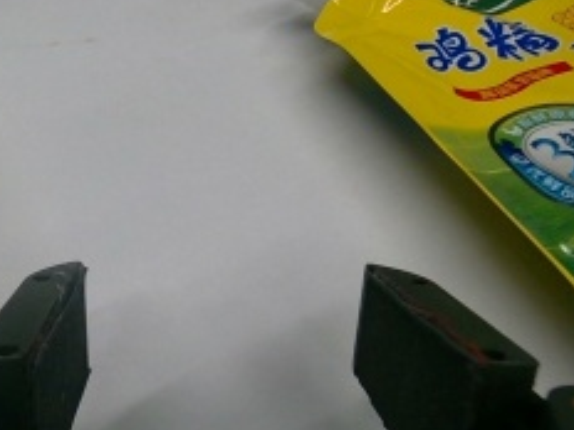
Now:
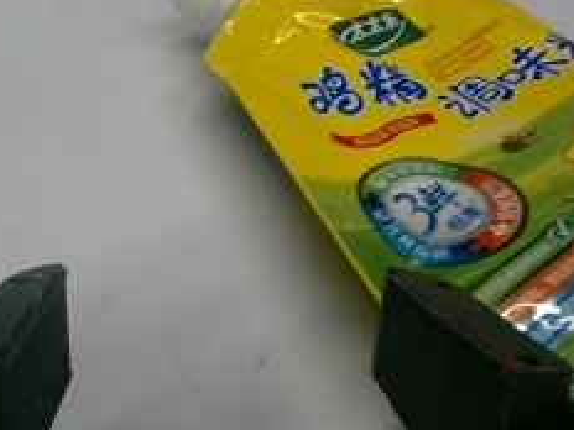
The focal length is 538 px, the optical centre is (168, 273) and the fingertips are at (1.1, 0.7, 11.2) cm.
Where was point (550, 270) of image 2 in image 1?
out of view
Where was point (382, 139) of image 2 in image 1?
[511, 90]
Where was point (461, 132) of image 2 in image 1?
out of view
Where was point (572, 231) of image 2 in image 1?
out of view
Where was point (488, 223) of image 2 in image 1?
out of view
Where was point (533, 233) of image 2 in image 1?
out of view
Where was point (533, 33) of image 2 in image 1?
out of view
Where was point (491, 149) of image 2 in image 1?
out of view
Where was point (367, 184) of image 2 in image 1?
[499, 132]
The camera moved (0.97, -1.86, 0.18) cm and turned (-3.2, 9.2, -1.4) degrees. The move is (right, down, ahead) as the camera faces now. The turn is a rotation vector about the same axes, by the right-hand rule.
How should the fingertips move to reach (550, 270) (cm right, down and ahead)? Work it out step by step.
In image 1: out of view, so can't triangulate
Depth: about 12.1 cm
Right of the camera = (x - centre x) * depth / focal length = (550 - 168) * 12.1 / 538 = 8.6 cm
Down from the camera = (y - centre y) * depth / focal length = (270 - 273) * 12.1 / 538 = -0.1 cm
From the fingertips = (right, down, depth) - fingertips = (8.6, -0.1, 12.1) - (1.1, 0.7, 11.2) = (7.5, -0.8, 0.9) cm
Between the fingers? no
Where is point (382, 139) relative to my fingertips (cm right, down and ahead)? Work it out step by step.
In image 1: (511, 90)
Lens distortion: small
Corrected for the turn = (511, 90) rotated by (3.2, -9.2, 1.4) degrees = (409, 80)
Shift in y = 80 - 139 = -59 px
Pixels from centre = 80 - 273 = -193 px
Depth = (focal length * move down - pixels from centre * move ahead) / shift = (538 * (-1.86) - (-193) * 0.18) / (-59) = (-1000.68 - (-34.74)) / (-59) = -965.94 / (-59) = 16.4 cm
Right of the camera = (x - centre x) * depth / focal length = (382 - 168) * 16.4 / 538 = 6.5 cm
Down from the camera = (y - centre y) * depth / focal length = (139 - 273) * 16.4 / 538 = -4.1 cm
From the fingertips = (right, down, depth) - fingertips = (6.5, -4.1, 16.4) - (1.1, 0.7, 11.2) = (5.4, -4.8, 5.2) cm
Between the fingers? no
